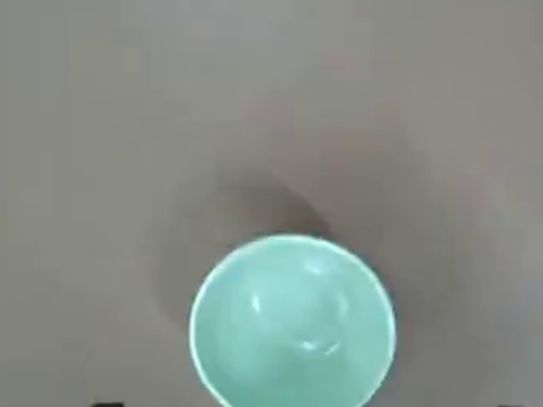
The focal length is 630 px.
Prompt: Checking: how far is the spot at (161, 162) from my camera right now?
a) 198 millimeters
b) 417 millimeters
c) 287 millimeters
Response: b

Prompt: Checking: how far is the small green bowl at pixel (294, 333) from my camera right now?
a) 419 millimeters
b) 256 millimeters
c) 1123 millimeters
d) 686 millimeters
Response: a

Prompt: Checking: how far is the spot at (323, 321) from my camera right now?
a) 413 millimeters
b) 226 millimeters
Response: a

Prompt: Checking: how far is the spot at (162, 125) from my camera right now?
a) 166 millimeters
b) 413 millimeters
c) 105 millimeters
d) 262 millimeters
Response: b

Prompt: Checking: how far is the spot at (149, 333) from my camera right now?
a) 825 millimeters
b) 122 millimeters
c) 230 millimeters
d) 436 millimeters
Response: d

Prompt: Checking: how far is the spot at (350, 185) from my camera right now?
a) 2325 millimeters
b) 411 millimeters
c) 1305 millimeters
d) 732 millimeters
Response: b

